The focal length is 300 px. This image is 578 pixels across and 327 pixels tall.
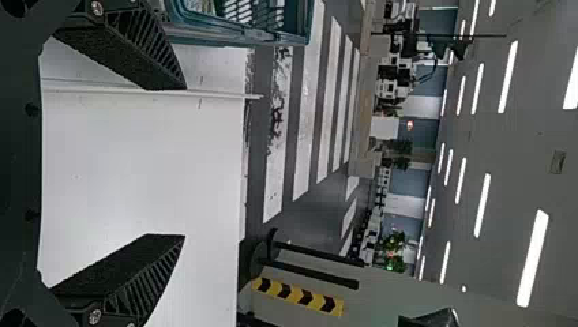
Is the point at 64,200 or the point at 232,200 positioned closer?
the point at 64,200

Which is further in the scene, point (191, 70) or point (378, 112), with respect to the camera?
point (378, 112)

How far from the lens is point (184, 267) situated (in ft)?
1.620

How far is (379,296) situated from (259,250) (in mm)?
1112

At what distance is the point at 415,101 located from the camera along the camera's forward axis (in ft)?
42.643

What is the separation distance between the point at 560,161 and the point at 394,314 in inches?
100.39

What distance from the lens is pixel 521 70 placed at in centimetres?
466.3

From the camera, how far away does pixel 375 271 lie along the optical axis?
294.6 centimetres

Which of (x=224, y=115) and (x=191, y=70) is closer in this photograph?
(x=191, y=70)

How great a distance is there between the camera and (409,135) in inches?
520.93

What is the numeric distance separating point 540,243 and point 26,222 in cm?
441.9

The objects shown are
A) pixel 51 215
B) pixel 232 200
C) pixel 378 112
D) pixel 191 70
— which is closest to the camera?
pixel 51 215

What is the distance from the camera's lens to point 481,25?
7.679 metres

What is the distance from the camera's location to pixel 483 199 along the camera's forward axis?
18.201 feet

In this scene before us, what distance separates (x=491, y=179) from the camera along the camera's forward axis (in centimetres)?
535.7

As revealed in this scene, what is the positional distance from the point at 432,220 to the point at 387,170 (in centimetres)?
336.8

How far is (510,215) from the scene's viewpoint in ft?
13.939

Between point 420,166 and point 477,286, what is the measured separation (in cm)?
867.9

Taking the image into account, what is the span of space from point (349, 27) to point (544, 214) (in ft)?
12.029

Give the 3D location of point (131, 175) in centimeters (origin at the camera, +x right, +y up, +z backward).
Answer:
(-19.9, -1.6, -37.1)

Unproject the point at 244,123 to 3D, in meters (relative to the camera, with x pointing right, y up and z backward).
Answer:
(-0.314, 0.275, -2.094)

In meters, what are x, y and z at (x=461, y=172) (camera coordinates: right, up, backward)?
(4.626, -0.275, -7.892)

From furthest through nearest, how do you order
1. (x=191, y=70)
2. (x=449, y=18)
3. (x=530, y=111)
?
(x=449, y=18) > (x=530, y=111) > (x=191, y=70)
